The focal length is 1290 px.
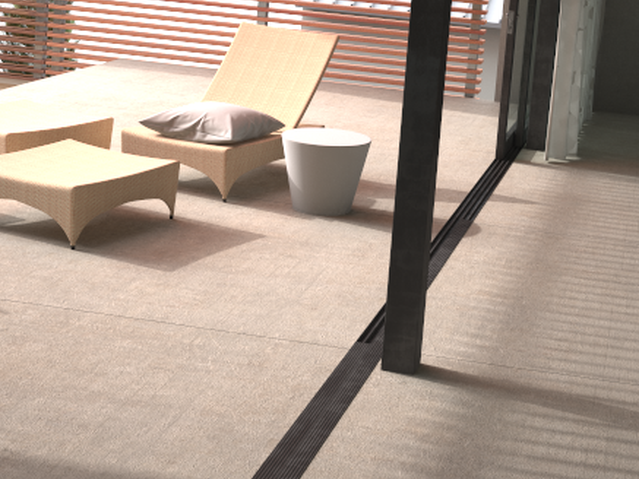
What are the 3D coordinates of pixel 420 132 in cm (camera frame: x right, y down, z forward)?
(35, -37, 449)

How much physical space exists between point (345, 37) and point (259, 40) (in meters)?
3.32

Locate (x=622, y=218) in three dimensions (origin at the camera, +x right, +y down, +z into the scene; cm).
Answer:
(168, -11, 710)

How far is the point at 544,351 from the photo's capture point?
197 inches

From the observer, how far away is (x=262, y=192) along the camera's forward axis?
727cm

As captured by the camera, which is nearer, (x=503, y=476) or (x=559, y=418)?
(x=503, y=476)

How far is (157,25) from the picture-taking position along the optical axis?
38.0ft

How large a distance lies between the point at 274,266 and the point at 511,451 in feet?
6.76

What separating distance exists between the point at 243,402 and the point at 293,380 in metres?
0.26

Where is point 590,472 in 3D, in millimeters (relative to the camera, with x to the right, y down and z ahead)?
(830, 712, 4018)

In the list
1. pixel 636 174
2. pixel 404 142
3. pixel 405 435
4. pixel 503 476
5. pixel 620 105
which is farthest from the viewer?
pixel 620 105

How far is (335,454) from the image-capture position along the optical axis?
160 inches

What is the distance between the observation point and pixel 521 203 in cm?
729

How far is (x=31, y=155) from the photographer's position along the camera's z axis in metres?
6.55

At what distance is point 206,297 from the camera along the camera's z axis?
5.49 metres

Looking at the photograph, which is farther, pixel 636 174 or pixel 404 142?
pixel 636 174

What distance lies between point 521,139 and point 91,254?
3808 millimetres

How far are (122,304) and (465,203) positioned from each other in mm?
2476

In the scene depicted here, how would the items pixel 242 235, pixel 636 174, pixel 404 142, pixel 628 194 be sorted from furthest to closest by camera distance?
1. pixel 636 174
2. pixel 628 194
3. pixel 242 235
4. pixel 404 142

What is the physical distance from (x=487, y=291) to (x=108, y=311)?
5.28 feet

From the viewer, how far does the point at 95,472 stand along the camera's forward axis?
3943 millimetres

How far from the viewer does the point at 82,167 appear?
21.1 ft
